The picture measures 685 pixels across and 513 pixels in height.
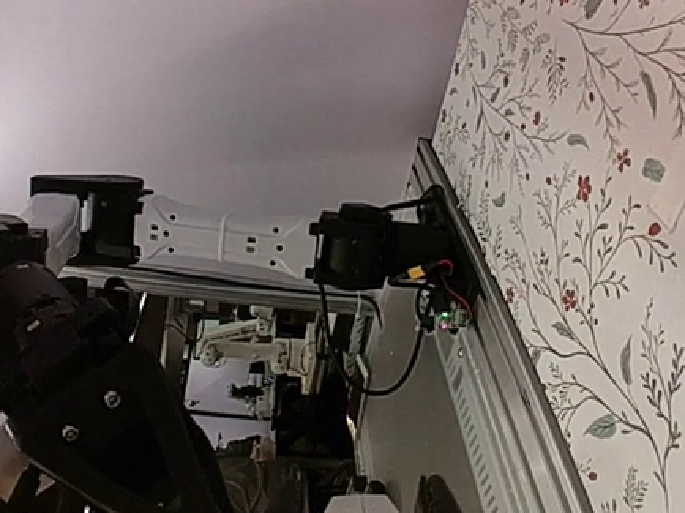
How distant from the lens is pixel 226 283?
859 millimetres

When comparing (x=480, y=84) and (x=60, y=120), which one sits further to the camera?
(x=60, y=120)

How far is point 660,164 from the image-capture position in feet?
0.860

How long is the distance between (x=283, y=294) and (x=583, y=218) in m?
0.599

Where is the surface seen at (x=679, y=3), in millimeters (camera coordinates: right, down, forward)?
(190, -140, 238)

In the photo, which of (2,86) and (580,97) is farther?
(2,86)

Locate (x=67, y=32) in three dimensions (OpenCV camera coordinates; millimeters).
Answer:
(-368, -291, 608)

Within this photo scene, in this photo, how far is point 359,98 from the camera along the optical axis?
697 mm

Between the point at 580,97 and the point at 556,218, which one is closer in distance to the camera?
the point at 580,97

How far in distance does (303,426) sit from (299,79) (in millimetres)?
3561

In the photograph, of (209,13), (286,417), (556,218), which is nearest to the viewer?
(556,218)

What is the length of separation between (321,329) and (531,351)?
1.085 meters

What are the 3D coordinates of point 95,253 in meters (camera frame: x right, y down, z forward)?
(-0.266, -0.001, 0.541)

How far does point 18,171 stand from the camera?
718 mm

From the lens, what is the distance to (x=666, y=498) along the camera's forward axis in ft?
0.740

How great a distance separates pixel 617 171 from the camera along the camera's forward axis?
30.3cm

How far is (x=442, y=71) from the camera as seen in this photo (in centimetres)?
68.0

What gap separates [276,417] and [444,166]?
11.482 ft

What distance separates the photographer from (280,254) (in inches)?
21.28

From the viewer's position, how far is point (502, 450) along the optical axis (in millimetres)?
411

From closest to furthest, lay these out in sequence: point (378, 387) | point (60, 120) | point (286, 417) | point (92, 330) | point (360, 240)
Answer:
point (92, 330) → point (360, 240) → point (60, 120) → point (378, 387) → point (286, 417)

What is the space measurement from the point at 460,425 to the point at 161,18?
0.592m

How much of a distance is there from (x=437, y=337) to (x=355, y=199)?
27.3cm
